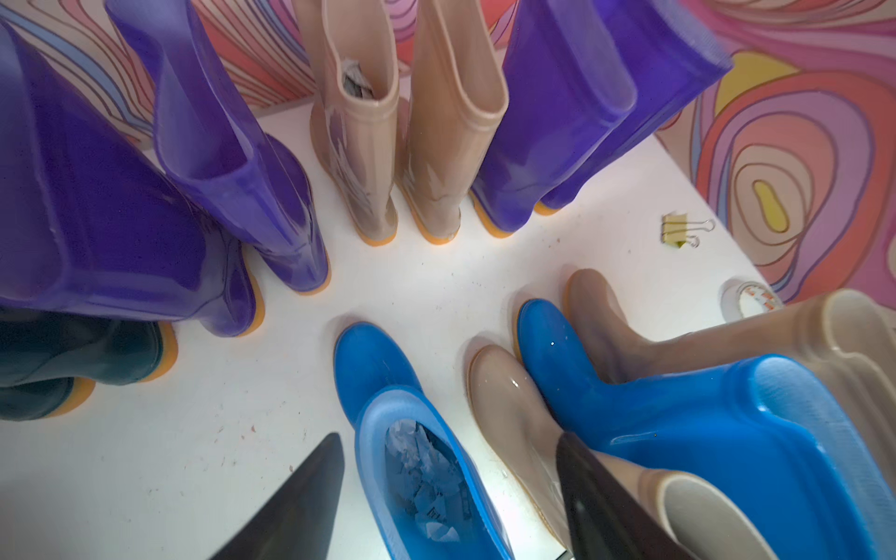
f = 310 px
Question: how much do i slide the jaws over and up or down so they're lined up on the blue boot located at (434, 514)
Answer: 1.3 cm to the left, 18.8 cm down.

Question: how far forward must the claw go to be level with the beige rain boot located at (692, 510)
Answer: 3.5 cm.

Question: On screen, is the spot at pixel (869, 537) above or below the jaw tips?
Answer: Below.

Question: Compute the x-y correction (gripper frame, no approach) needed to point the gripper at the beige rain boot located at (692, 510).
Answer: 13.1 cm to the right, 9.5 cm down.

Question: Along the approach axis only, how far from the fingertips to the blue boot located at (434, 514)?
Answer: 8.2 cm.

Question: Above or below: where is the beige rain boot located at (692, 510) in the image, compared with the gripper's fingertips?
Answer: Below.

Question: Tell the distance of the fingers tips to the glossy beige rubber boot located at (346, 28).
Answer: 28.3 cm.

